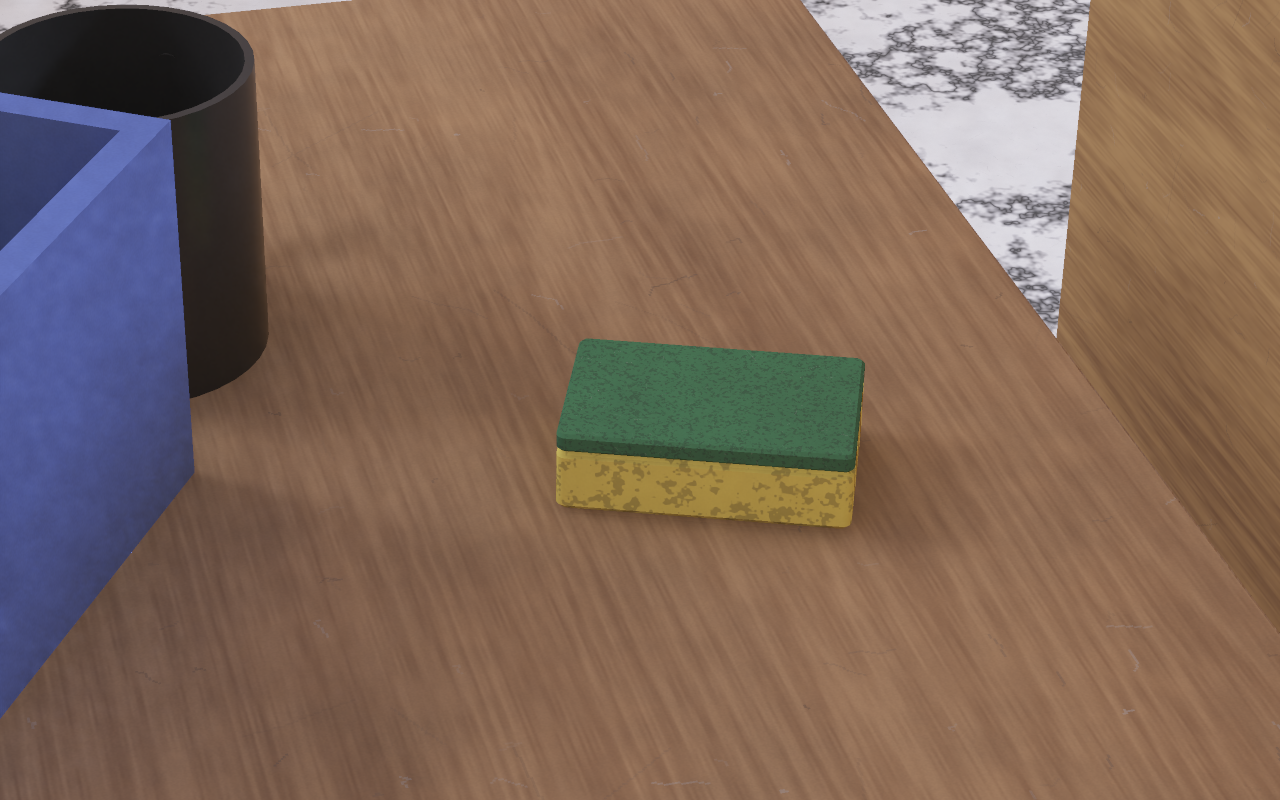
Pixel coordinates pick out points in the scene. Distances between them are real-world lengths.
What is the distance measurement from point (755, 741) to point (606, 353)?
0.166 metres

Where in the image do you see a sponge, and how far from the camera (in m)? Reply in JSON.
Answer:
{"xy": [711, 433], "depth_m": 0.938}

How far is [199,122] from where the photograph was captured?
955 millimetres

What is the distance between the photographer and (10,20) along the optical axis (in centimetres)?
268.4

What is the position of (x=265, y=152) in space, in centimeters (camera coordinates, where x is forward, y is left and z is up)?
(114.4, 13.5, 9.0)

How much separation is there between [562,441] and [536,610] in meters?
0.057

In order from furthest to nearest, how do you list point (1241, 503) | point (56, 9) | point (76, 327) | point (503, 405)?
point (56, 9)
point (1241, 503)
point (503, 405)
point (76, 327)

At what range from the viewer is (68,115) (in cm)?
90.2

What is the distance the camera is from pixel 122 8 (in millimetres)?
1013

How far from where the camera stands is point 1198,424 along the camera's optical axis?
51.59 inches

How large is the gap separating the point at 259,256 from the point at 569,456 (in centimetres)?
13.7

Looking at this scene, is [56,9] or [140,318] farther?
[56,9]

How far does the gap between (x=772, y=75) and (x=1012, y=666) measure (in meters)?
0.378

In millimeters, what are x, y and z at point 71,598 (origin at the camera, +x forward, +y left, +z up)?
(891, 160, -56)

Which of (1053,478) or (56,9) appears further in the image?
(56,9)

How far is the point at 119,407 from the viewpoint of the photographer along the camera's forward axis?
90.1 centimetres

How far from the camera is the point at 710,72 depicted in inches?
47.47

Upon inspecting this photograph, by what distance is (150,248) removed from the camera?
903mm
